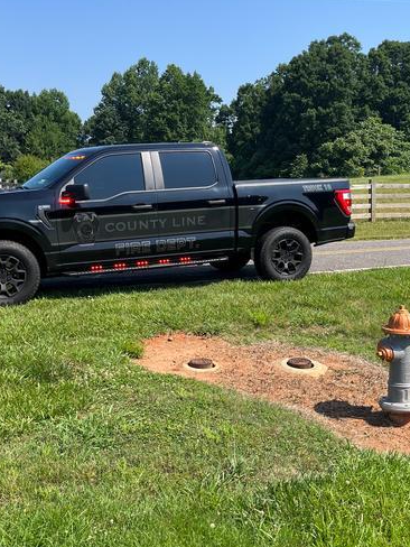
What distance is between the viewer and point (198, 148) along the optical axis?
8.33 m

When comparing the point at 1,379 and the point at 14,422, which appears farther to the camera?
the point at 1,379

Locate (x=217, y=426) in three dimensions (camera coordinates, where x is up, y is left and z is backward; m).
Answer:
(-0.98, -0.08, -4.00)

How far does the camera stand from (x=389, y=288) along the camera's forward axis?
26.0ft

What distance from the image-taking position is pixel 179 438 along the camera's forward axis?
3.84m

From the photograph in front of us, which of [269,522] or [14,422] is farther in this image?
[14,422]

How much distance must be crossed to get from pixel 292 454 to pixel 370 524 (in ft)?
2.77

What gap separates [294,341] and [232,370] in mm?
1053

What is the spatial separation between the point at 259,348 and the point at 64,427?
2386 millimetres

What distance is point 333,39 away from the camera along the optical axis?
75.4 metres

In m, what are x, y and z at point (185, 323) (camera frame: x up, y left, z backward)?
(-0.51, 0.20, -6.36)

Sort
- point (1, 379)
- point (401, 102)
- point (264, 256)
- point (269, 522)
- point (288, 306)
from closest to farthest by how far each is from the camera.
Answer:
point (269, 522)
point (1, 379)
point (288, 306)
point (264, 256)
point (401, 102)

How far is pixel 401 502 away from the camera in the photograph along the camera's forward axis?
10.1 feet

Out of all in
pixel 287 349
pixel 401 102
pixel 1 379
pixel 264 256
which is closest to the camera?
pixel 1 379

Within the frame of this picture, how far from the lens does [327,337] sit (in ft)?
20.3

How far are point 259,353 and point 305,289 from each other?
2347mm

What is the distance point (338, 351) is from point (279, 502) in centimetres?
286

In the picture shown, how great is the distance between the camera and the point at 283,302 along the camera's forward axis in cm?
722

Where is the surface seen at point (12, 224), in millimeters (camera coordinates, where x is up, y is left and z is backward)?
(571, 2229, -7119)

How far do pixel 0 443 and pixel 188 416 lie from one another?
3.90 ft

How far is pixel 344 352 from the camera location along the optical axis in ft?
19.0

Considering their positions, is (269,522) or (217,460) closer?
(269,522)

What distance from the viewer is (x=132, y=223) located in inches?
302
